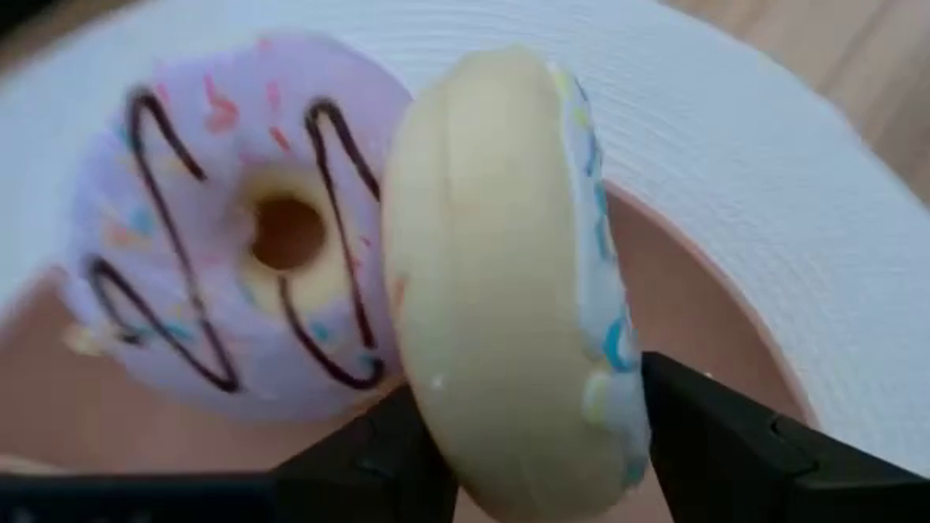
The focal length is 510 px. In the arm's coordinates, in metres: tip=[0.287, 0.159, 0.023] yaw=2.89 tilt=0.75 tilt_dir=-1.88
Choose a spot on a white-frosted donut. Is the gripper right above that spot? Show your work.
White-frosted donut: at (513, 293)
Going straight down, the gripper lands at: (556, 378)
Error right in the image ≈ -0.012 m
Error up in the image ≈ 0.001 m
Image right, in the arm's axes = (cos(yaw), sin(yaw)) = (cos(2.89), sin(2.89)) = (-0.969, 0.249)
Image up, in the arm's axes = (-sin(yaw), cos(yaw)) = (-0.249, -0.969)
Move = error right × image right + error up × image up = -0.012 × (-0.969, 0.249) + 0.001 × (-0.249, -0.969) = (0.011, -0.004) m
Target = tip + move = (0.287, 0.159) + (0.011, -0.004) = (0.298, 0.155) m
Length of the move = √(0.011² + (-0.004)²) = 0.012 m
Lined up (within 0.02 m)? 0.012 < 0.02, so yes
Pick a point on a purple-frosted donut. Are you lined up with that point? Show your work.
Purple-frosted donut: at (239, 237)
Going straight down, the gripper lands at: (556, 378)
Error right in the image ≈ -0.063 m
Error up in the image ≈ 0.022 m
Image right, in the arm's axes = (cos(yaw), sin(yaw)) = (cos(2.89), sin(2.89)) = (-0.969, 0.249)
Image up, in the arm's axes = (-sin(yaw), cos(yaw)) = (-0.249, -0.969)
Move = error right × image right + error up × image up = -0.063 × (-0.969, 0.249) + 0.022 × (-0.249, -0.969) = (0.056, -0.037) m
Target = tip + move = (0.287, 0.159) + (0.056, -0.037) = (0.343, 0.122) m
Length of the move = √(0.056² + (-0.037)²) = 0.067 m
Lined up (within 0.02 m)? 0.067 ≥ 0.02, so no
